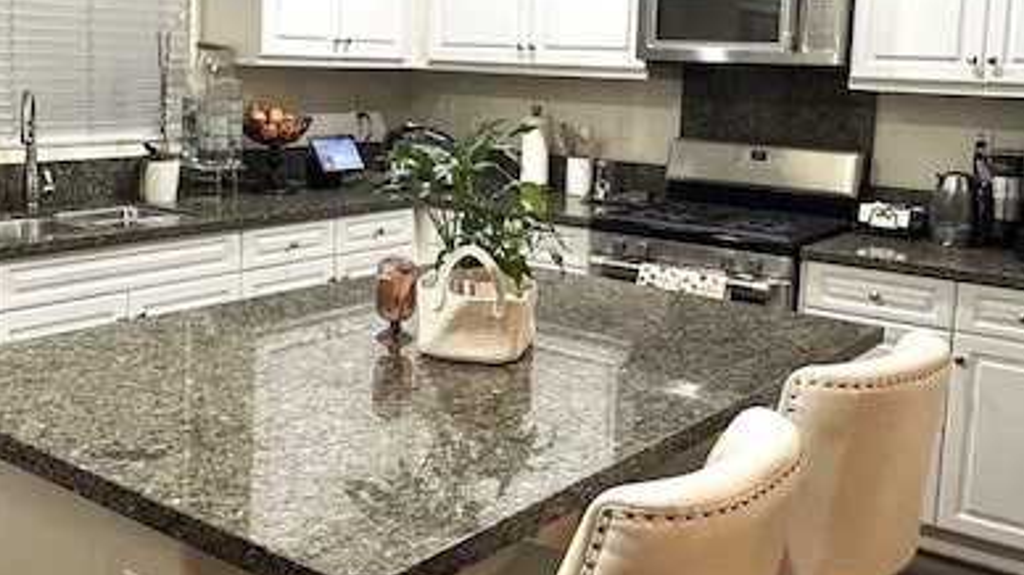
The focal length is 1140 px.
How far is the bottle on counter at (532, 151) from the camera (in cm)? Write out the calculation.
Edge pixels: (534, 104), (534, 185)
Physical span ~ 32.6 cm
Span in pixels = 185 - 104 = 81 px
Depth = focal length * physical span / span in pixels = 1140 * 32.6 / 81 = 458.8 cm
